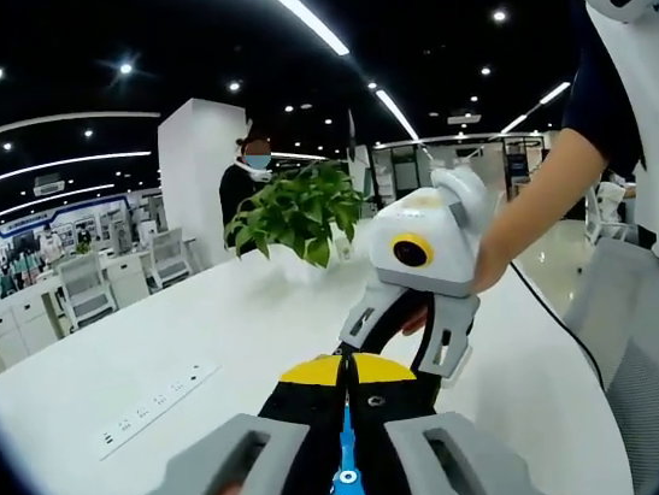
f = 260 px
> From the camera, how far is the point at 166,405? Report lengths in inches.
10.5
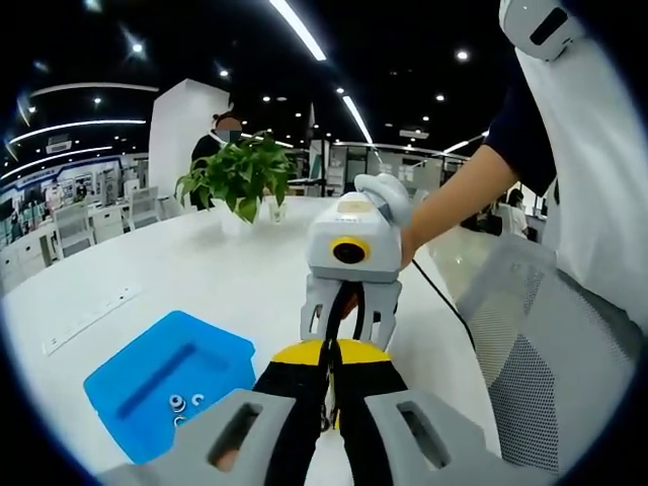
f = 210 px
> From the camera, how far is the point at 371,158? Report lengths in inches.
208.8
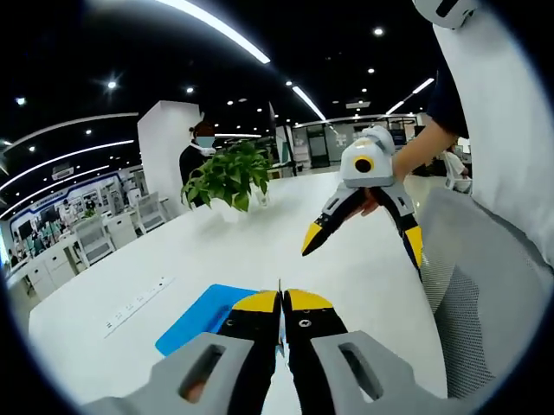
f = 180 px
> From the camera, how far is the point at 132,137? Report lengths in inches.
134.0
